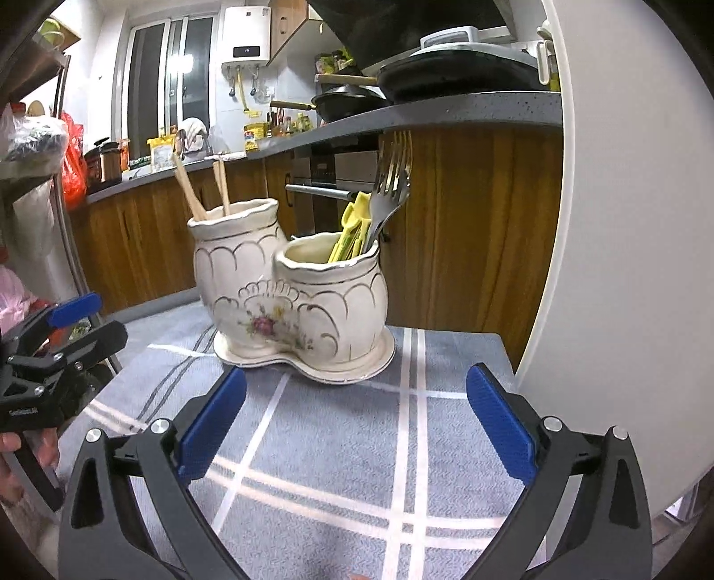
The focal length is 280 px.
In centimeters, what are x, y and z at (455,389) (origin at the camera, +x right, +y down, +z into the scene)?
(9.1, 8.7, 22.4)

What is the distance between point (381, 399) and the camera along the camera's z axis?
0.222m

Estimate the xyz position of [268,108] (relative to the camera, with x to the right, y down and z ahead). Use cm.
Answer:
(-58.7, -127.4, 152.2)

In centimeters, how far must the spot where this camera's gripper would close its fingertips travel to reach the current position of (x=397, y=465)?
9.7

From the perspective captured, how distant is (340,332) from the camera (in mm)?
197

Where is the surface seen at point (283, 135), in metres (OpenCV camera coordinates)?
(-0.461, -1.026, 1.543)

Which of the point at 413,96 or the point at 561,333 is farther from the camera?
the point at 413,96

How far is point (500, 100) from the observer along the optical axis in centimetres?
25.0

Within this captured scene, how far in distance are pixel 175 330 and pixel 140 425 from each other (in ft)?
0.538

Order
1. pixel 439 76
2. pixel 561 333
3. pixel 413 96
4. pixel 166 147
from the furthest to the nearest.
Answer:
pixel 166 147 → pixel 413 96 → pixel 439 76 → pixel 561 333

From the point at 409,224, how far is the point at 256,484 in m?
0.500

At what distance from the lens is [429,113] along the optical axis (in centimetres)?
35.9

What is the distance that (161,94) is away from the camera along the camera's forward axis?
4.119 ft

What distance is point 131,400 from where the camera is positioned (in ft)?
0.663

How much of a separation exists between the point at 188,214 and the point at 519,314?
59.55 inches

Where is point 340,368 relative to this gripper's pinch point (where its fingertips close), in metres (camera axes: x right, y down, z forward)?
(-0.012, 0.027, 0.095)

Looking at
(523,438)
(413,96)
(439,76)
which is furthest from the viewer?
(413,96)

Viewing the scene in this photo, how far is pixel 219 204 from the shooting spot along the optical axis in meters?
1.317

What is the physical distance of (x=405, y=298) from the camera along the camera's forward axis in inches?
24.06

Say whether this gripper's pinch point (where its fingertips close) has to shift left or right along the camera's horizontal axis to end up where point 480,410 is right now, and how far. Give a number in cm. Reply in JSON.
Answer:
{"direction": "right", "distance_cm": 5.0}

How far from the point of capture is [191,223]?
0.190 meters

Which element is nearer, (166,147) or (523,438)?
(523,438)

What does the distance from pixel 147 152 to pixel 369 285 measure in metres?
2.184

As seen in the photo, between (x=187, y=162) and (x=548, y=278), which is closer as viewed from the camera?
(x=548, y=278)

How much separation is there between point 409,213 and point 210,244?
41.4cm

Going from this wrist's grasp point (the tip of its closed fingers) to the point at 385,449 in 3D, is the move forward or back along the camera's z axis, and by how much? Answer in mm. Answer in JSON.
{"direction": "forward", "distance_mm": 50}

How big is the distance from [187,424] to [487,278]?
430 millimetres
